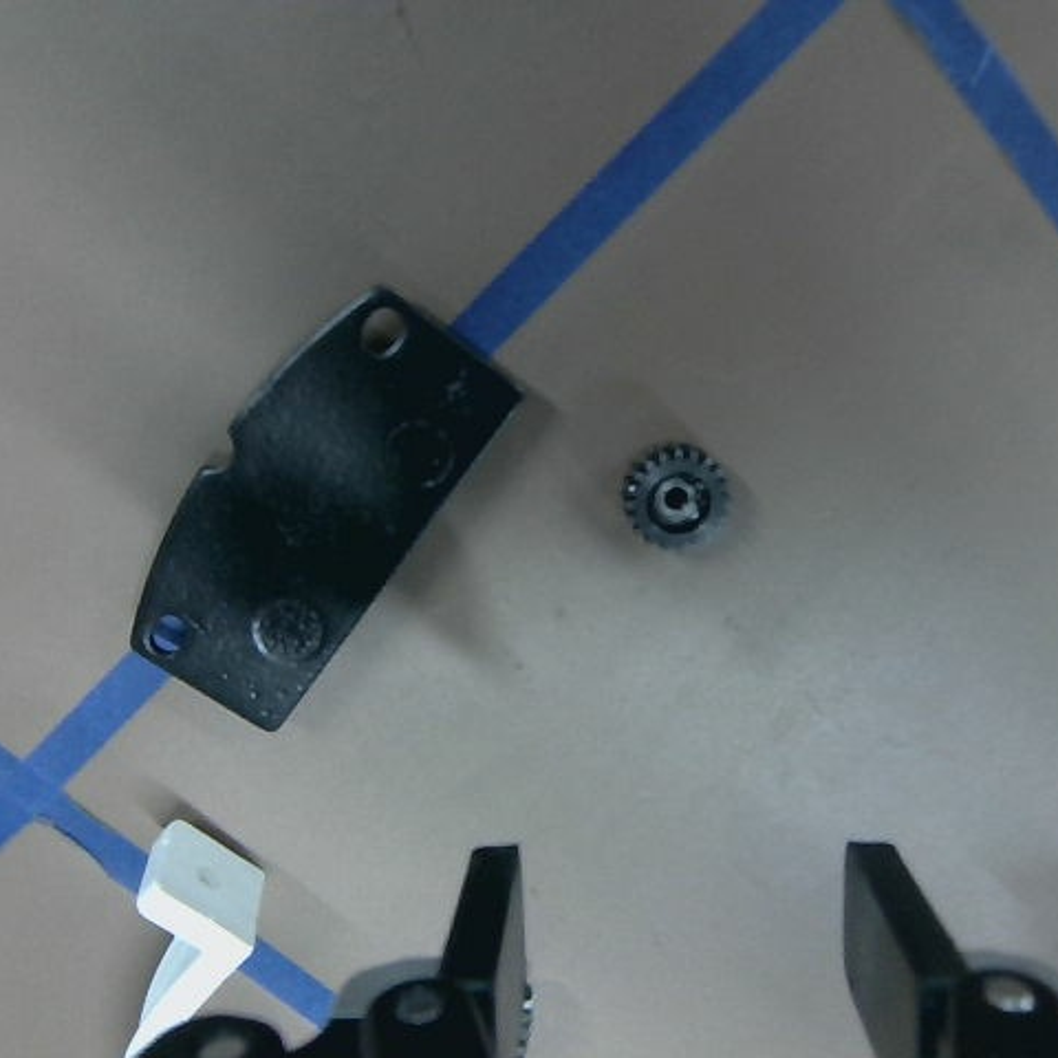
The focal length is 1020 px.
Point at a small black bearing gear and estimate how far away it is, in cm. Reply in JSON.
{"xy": [673, 490], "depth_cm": 21.6}
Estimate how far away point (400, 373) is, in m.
0.196
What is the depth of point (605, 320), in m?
0.210
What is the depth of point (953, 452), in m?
0.225
